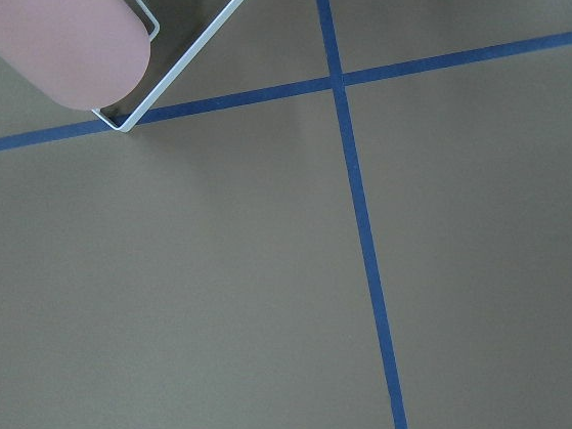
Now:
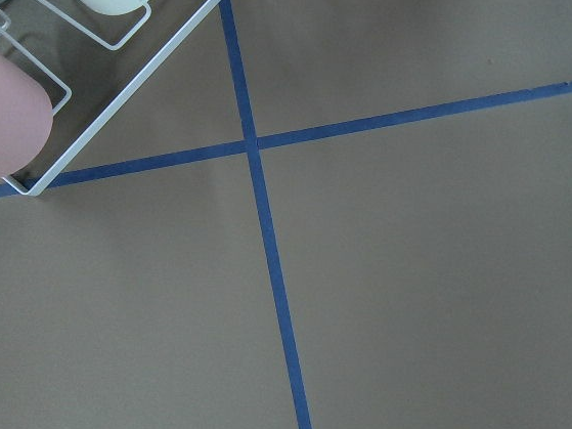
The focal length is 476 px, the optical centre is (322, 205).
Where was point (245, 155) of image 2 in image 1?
[330, 91]
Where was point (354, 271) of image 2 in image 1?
[440, 210]
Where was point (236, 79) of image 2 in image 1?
[322, 12]
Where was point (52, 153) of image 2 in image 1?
[141, 89]
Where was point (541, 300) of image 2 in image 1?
out of view
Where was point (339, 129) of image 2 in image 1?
[427, 64]
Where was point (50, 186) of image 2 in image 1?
[140, 123]
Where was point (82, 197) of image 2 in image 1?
[171, 133]
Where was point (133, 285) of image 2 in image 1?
[221, 220]
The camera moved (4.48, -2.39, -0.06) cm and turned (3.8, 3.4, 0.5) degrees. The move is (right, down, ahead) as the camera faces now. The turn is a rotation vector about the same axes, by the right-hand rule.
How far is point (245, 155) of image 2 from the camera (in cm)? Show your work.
Match in image 1: (330, 91)
Lens distortion: small
Without the rotation = (330, 91) rotated by (-3.8, -3.4, -0.5) degrees = (301, 124)
Parallax in x = 301 - 245 = 56 px
Pixels from centre = 301 - 322 = -21 px
Depth = (focal length * move right - pixels from centre * move ahead) / parallax = (476 * 4.48 - (-21) * (-0.06)) / 56 = (2132.48 - 1.26) / 56 = 2131.22 / 56 = 38.1 cm
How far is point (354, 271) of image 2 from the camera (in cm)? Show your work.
Match in image 1: (440, 210)
Lens distortion: small
Without the rotation = (440, 210) rotated by (-3.8, -3.4, -0.5) degrees = (411, 240)
Parallax in x = 411 - 354 = 57 px
Pixels from centre = 411 - 322 = 89 px
Depth = (focal length * move right - pixels from centre * move ahead) / parallax = (476 * 4.48 - 89 * (-0.06)) / 57 = (2132.48 - (-5.34)) / 57 = 2137.82 / 57 = 37.5 cm
